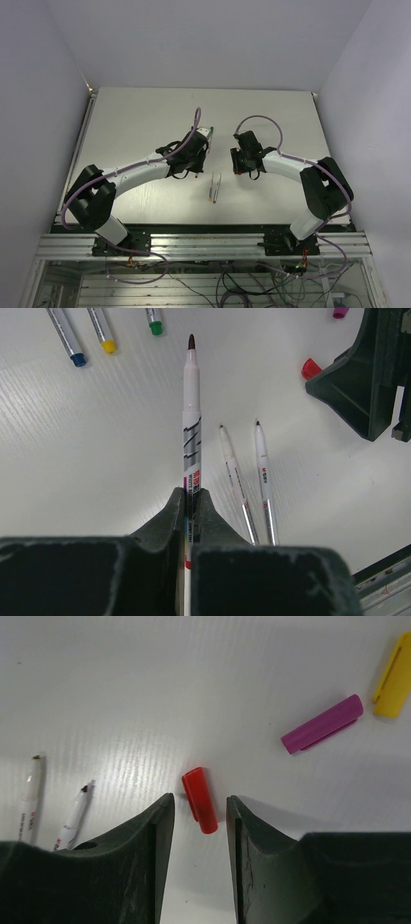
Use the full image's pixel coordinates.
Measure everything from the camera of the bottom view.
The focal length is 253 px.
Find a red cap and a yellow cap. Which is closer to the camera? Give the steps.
Red cap: at (199, 800), depth ≈ 15.0 cm
Yellow cap: at (392, 675), depth ≈ 12.1 cm
Comparison: 12.1 < 15.0
Closer to the camera: yellow cap
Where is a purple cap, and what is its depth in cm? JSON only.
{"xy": [321, 724], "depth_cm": 12.9}
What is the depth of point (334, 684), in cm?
12.9
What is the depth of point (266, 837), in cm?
8.1
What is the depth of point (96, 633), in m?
0.13
